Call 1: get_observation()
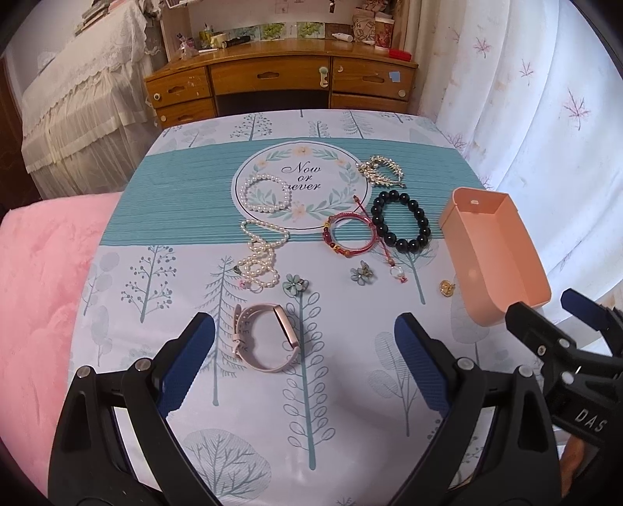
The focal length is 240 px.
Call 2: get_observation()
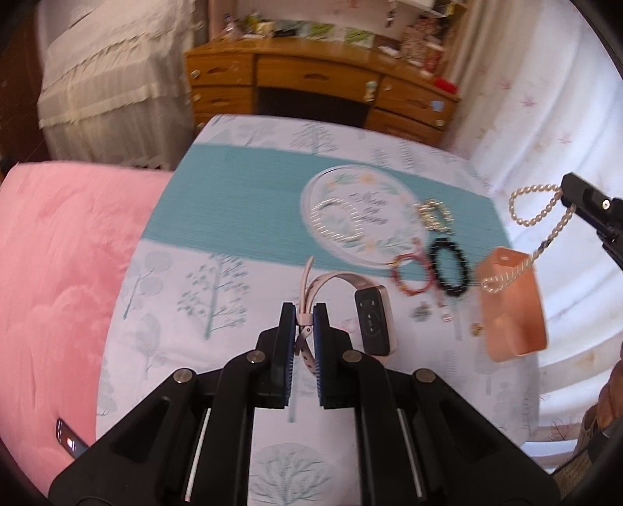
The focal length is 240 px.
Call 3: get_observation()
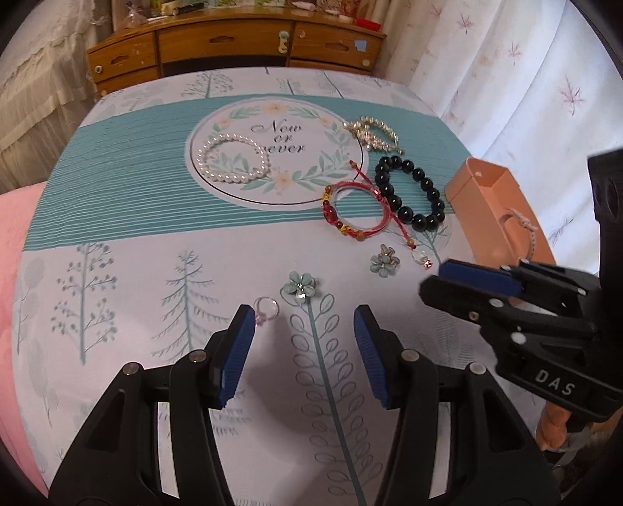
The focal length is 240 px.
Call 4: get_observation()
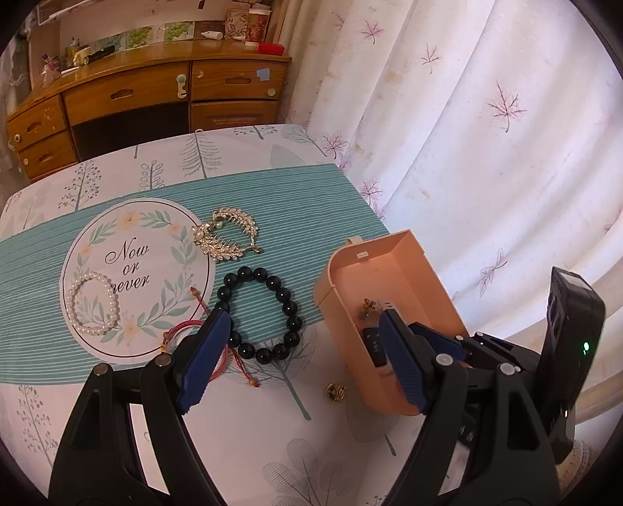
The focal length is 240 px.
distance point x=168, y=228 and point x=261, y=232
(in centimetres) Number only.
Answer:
11.4
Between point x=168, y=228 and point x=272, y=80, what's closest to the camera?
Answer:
point x=168, y=228
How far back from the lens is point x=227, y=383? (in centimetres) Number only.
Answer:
17.6
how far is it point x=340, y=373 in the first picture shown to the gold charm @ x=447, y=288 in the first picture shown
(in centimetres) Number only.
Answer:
15.1
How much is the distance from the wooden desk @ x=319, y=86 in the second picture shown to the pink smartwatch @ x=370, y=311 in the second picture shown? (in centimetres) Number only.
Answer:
94.6
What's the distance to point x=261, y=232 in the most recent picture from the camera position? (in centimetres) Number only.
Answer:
27.8
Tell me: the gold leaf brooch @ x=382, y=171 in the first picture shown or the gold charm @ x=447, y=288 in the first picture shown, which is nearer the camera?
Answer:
gold charm
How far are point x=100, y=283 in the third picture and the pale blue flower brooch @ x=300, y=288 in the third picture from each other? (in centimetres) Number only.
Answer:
16.4
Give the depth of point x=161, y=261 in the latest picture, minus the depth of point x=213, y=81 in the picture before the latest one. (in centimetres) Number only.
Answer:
-8.4
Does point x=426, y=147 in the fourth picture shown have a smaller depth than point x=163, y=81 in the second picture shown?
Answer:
Yes.
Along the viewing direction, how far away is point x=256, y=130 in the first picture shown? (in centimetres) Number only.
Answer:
42.7
